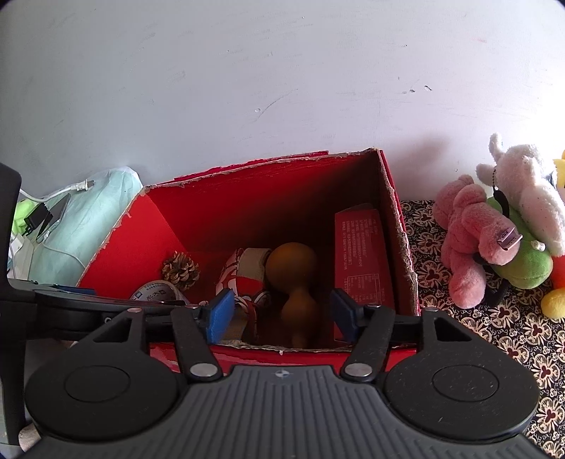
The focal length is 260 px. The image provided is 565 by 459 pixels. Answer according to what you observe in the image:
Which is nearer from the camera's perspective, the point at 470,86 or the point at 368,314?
the point at 368,314

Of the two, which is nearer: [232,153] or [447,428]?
[447,428]

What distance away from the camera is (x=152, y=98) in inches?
13.69

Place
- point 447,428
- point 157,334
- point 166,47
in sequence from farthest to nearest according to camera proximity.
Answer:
point 166,47, point 157,334, point 447,428

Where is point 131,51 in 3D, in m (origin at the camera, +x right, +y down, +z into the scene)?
(-0.250, -0.289, 0.287)

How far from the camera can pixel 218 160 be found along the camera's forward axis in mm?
414

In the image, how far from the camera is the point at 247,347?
13.0cm

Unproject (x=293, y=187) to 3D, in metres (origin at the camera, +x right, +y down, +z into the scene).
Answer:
(0.006, -0.049, 0.290)

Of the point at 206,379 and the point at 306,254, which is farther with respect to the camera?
the point at 306,254

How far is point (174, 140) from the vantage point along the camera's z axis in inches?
15.75

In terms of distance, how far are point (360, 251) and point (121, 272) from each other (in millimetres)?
275

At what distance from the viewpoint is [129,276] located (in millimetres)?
284

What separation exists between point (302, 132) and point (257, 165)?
11.8 centimetres

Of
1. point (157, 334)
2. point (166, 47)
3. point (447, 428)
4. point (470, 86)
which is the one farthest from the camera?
point (166, 47)

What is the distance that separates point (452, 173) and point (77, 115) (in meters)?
0.727

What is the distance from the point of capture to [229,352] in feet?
0.440

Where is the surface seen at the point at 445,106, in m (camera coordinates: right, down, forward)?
(0.216, -0.171, 0.279)

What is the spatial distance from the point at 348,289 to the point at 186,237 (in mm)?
278

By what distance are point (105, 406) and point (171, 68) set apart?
1.365 ft

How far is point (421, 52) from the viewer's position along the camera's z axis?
239 millimetres

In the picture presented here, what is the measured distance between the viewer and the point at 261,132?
14.50 inches

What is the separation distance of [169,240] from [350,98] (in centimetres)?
32.9

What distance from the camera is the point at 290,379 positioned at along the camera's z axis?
53 millimetres
